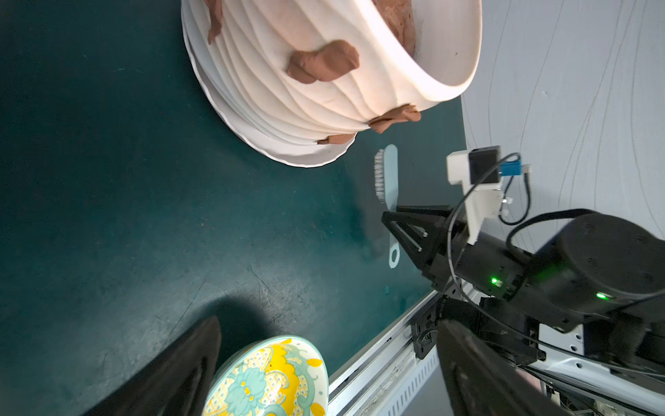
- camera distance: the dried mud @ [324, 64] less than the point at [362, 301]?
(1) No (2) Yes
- 2
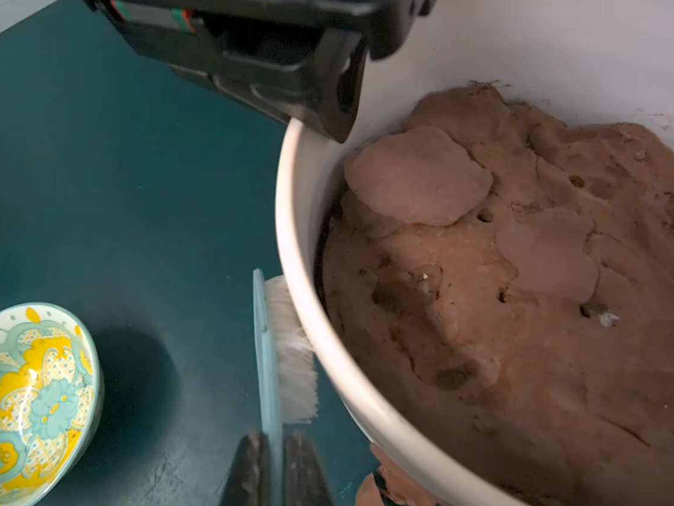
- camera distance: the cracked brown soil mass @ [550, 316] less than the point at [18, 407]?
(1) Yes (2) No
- 1
